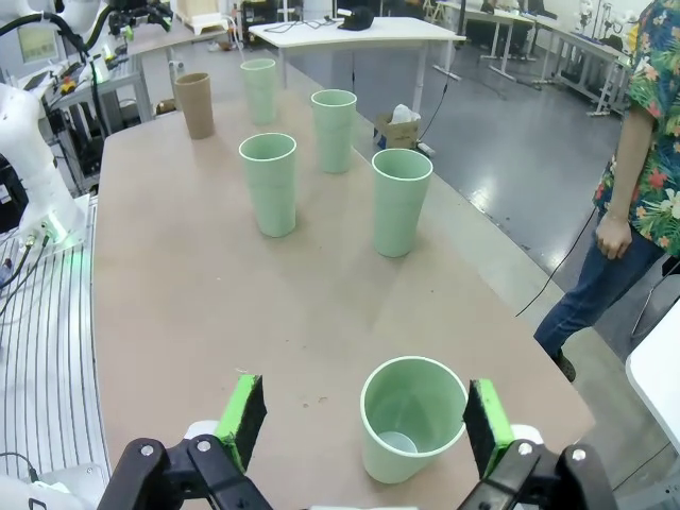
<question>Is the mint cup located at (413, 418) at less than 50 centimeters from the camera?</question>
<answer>Yes</answer>
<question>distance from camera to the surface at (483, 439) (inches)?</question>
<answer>The camera is 4.0 inches from the surface at (483, 439).</answer>
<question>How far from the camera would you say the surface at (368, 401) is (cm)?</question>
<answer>The surface at (368, 401) sits about 31.1 centimeters away.</answer>
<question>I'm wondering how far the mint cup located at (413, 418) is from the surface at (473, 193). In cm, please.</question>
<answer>The distance is about 218.1 centimeters.</answer>
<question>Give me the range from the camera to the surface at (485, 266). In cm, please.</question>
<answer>Somewhere near 189.0 centimeters.</answer>
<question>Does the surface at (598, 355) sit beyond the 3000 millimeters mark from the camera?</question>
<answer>No</answer>
